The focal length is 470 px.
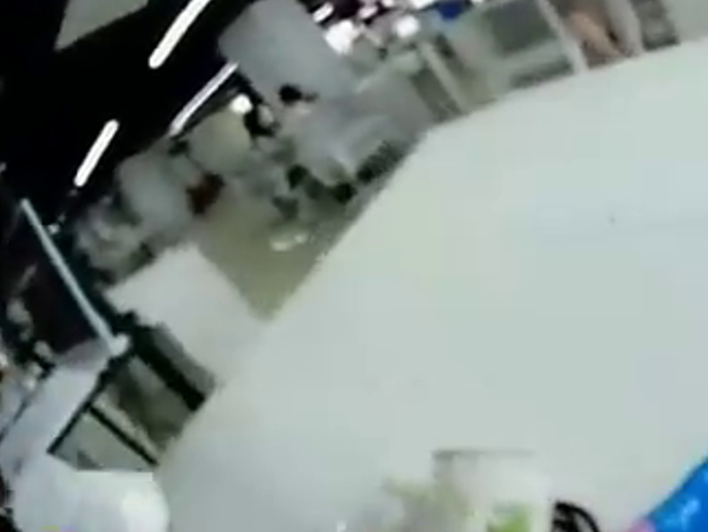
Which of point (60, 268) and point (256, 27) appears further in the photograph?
point (256, 27)

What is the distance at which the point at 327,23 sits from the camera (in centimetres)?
448.0

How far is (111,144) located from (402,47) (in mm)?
3192

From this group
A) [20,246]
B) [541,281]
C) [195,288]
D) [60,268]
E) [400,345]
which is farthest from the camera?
[195,288]

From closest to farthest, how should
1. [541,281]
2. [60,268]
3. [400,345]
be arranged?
[541,281]
[400,345]
[60,268]

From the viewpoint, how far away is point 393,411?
1.317 feet

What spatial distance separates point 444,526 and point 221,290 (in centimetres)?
204.6

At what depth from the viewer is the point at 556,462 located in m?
0.26

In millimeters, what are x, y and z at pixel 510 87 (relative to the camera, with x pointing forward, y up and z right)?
(2227, 933, 848)

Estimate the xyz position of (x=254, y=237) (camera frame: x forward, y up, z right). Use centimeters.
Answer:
(451.8, 28.8, -96.0)

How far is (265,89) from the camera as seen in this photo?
477.1cm

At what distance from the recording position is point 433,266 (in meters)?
0.58

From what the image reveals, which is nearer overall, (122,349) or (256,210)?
(122,349)

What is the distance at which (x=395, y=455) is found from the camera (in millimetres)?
354

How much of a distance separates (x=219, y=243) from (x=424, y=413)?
14.840 ft

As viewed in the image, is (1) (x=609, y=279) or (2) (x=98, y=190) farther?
(2) (x=98, y=190)

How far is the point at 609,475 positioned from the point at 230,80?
5.36 metres

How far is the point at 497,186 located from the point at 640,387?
1.431 feet

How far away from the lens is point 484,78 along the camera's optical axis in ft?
11.32

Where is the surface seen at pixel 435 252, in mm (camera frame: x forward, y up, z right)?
(609, 19, 107)

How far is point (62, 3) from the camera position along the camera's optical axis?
91.14 inches

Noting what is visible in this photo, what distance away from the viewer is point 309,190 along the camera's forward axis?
3896mm

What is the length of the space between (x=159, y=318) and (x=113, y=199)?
3224mm
